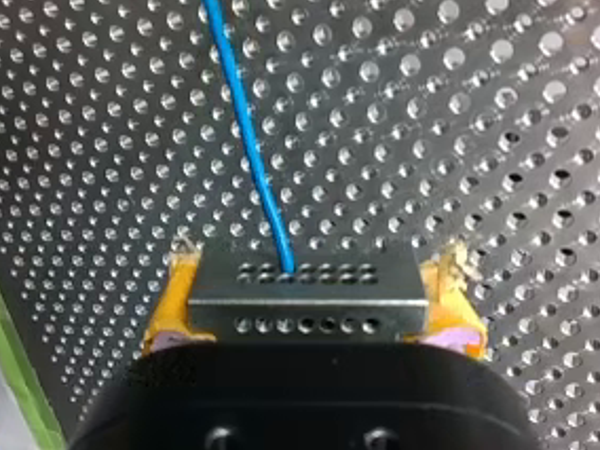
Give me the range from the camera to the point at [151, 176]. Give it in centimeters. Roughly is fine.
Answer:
39 centimetres
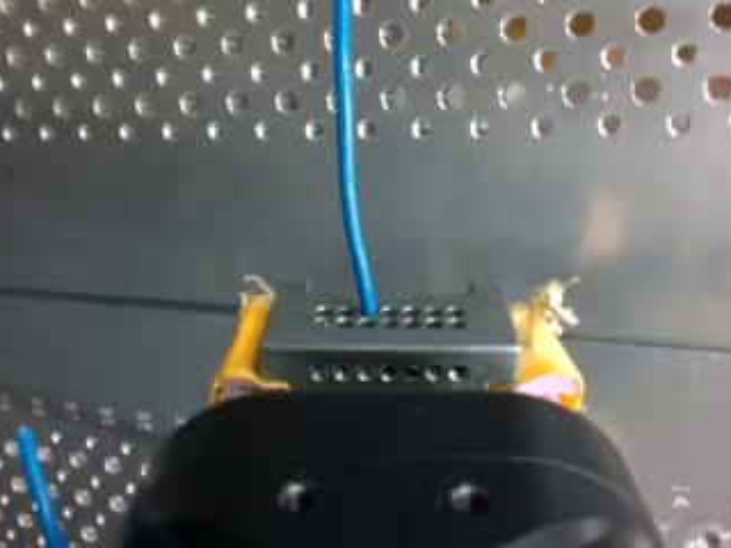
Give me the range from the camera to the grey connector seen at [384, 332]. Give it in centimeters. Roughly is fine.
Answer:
12 centimetres
